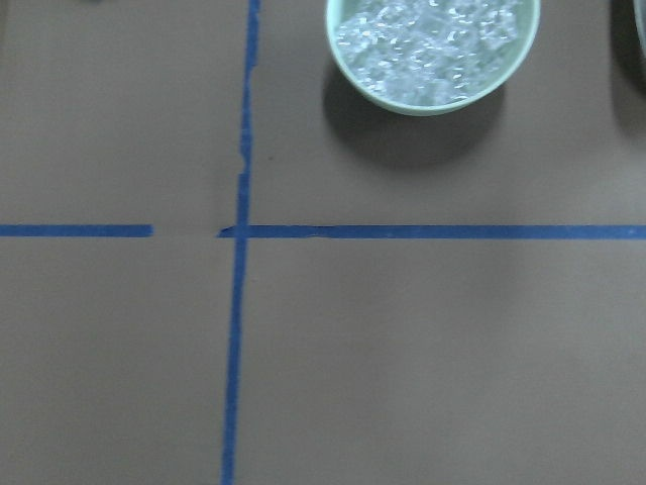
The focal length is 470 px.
closer to camera: point (45,86) or point (591,356)?
point (591,356)
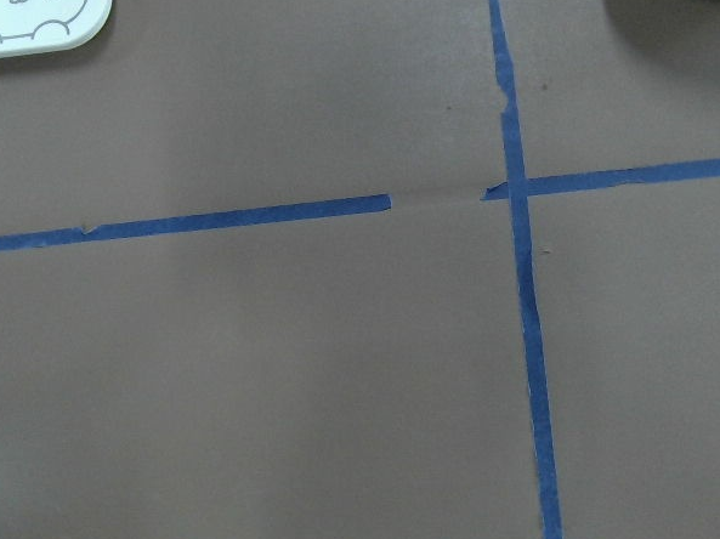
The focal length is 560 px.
closer to camera: point (545,457) or point (177,124)?
point (545,457)
